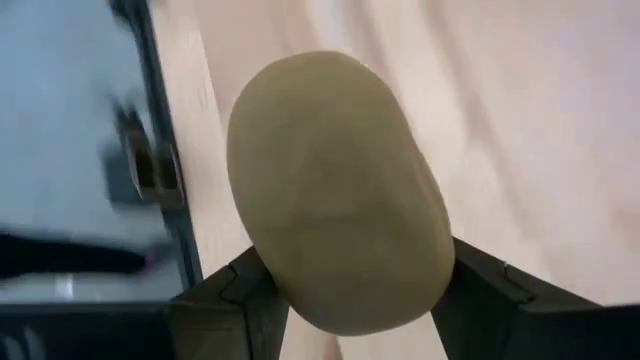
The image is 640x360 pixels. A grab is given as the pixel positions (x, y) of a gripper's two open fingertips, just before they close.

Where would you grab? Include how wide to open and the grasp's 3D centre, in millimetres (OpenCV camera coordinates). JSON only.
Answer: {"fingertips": [[125, 224], [155, 116]], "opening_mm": 86, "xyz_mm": [-140, -10, 249]}

